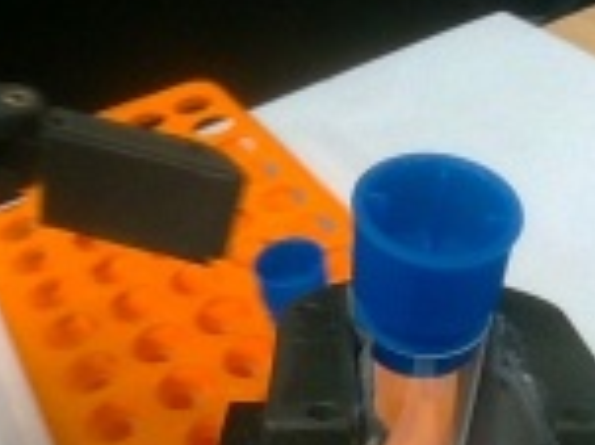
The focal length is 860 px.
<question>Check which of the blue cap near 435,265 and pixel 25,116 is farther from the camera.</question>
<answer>Pixel 25,116.</answer>
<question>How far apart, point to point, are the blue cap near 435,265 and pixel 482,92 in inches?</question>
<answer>Approximately 16.1 inches.</answer>
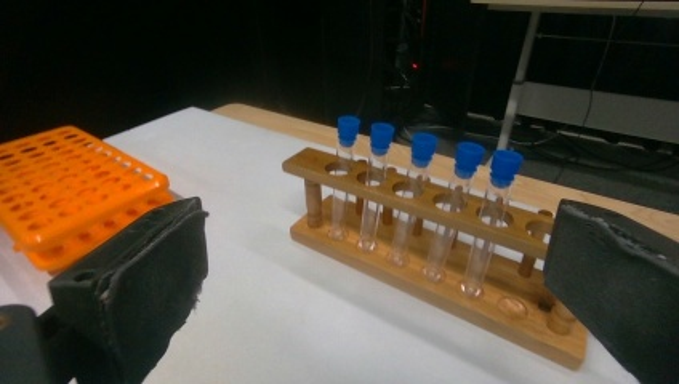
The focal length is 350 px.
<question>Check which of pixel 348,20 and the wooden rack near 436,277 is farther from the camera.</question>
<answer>Pixel 348,20.</answer>
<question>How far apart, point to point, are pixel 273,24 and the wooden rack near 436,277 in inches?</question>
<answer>Approximately 60.5 inches.</answer>
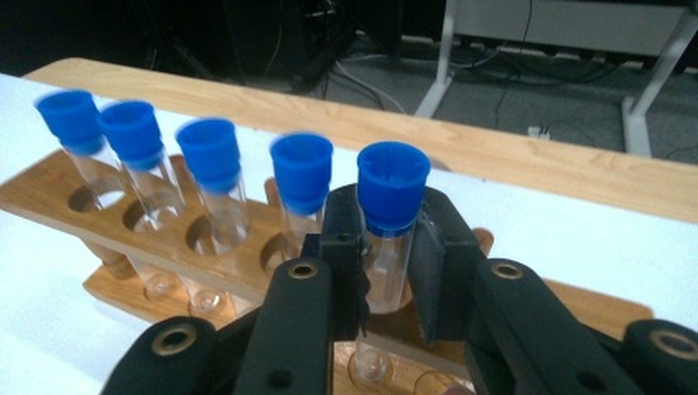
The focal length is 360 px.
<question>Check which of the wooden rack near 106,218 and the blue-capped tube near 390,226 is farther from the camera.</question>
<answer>The wooden rack.</answer>
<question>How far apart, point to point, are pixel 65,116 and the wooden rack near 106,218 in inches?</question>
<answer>Approximately 1.5 inches.</answer>
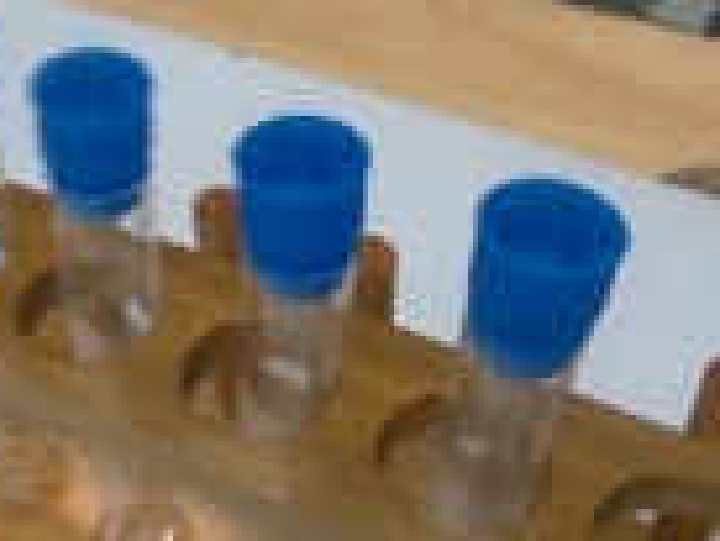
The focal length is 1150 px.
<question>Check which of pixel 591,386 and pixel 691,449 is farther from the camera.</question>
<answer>Pixel 591,386.</answer>
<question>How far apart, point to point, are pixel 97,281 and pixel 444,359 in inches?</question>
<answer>Approximately 2.0 inches.</answer>
